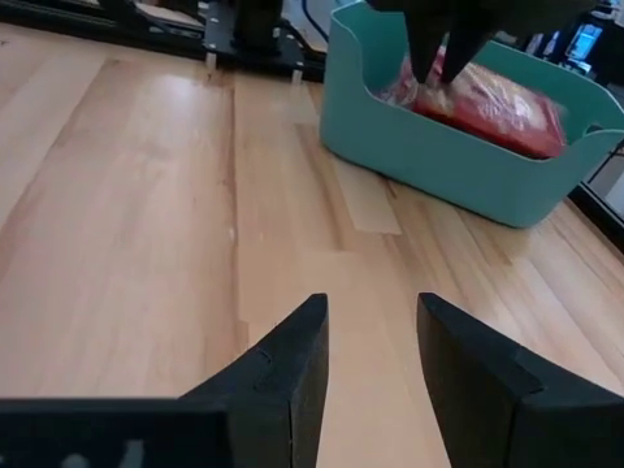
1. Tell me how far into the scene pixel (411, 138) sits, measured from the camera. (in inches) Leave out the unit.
14.2
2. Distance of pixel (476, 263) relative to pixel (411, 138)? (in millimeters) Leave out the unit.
120
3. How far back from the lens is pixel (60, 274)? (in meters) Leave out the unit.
0.241
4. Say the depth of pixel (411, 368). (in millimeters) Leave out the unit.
244
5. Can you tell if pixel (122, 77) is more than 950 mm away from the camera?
nope
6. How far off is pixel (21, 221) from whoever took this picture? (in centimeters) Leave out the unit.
26.4
